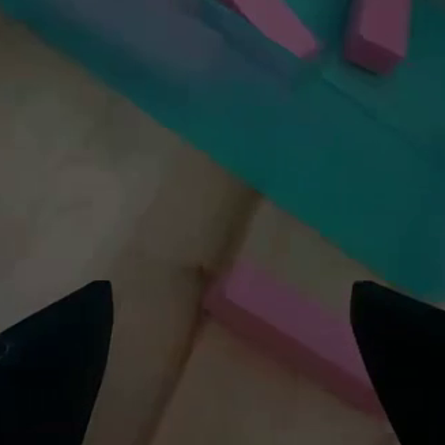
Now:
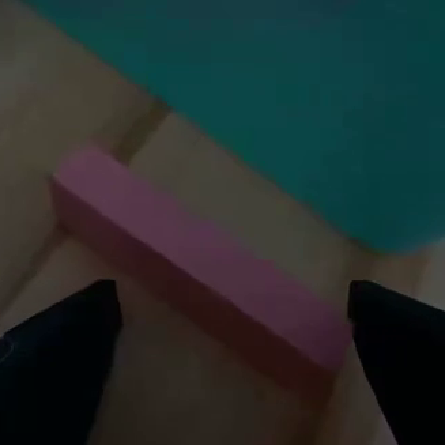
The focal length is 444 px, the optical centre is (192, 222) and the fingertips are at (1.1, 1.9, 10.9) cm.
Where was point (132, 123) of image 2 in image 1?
[232, 211]
